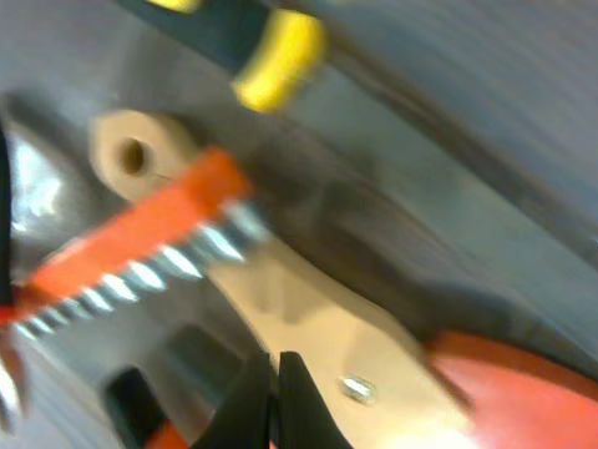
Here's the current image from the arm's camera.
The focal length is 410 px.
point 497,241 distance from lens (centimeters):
11.2
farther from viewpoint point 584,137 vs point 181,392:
point 181,392
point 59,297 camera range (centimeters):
11.3
